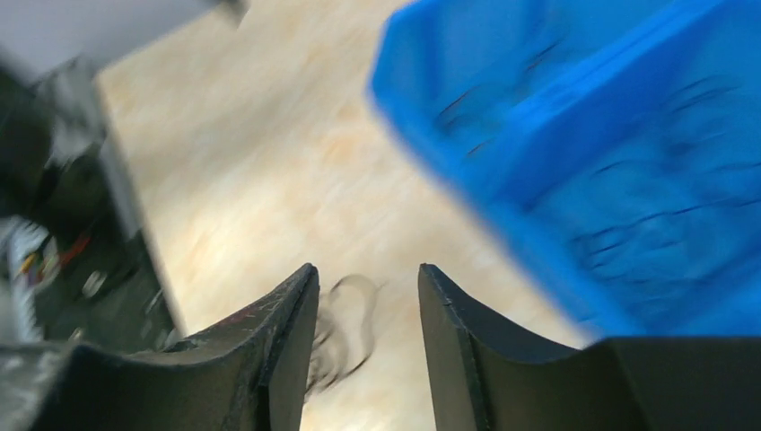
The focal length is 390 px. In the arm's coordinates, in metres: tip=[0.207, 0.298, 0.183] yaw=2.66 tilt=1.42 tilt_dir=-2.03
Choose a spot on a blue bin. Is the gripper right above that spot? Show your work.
Blue bin: pixel (598, 159)
Going straight down, the gripper lands at: (409, 362)
Offset right in the image ≈ 0.175 m
Offset up in the image ≈ 0.161 m
Image right, in the arm's axes = (cos(yaw), sin(yaw)) = (cos(2.66), sin(2.66)) = (-0.886, 0.463)
Image up, in the arm's axes = (-sin(yaw), cos(yaw)) = (-0.463, -0.886)
Move = offset right × image right + offset up × image up = 0.175 × (-0.886, 0.463) + 0.161 × (-0.463, -0.886) = (-0.230, -0.062) m
Target = tip + move = (0.207, 0.298) + (-0.230, -0.062) = (-0.023, 0.236) m
Length of the move = √((-0.230)² + (-0.062)²) = 0.238 m
Lined up (within 0.02 m)? 0.238 ≥ 0.02, so no
